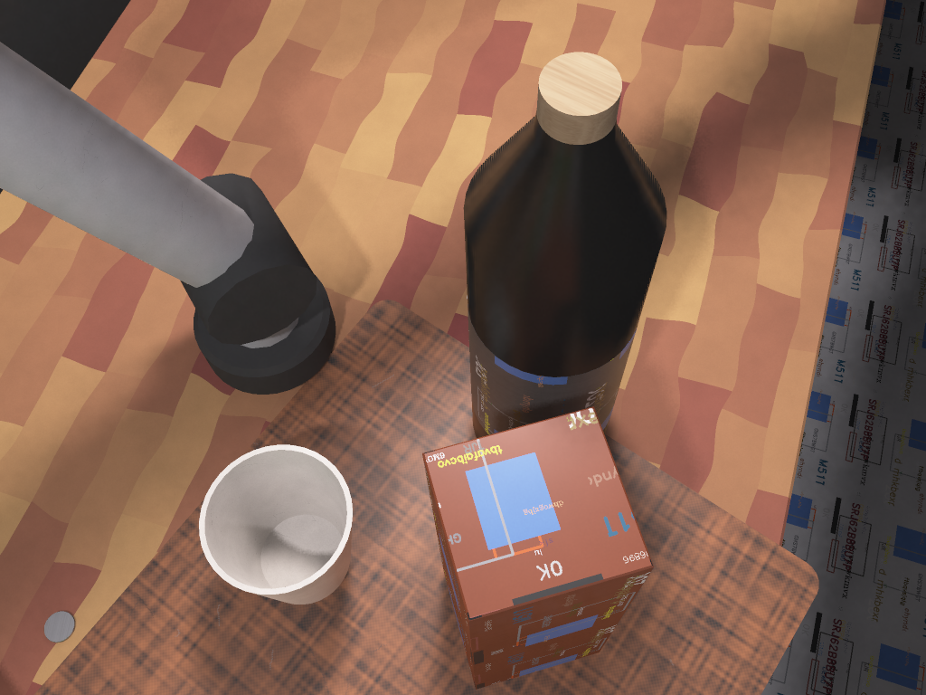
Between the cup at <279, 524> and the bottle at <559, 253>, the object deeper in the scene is the cup.
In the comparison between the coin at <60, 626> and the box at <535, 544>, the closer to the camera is the box.
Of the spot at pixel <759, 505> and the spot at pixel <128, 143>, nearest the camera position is the spot at pixel <128, 143>.
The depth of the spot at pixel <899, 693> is 43.7 inches.
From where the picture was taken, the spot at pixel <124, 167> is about 16.9 inches away.
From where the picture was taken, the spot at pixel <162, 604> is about 22.4 inches away.
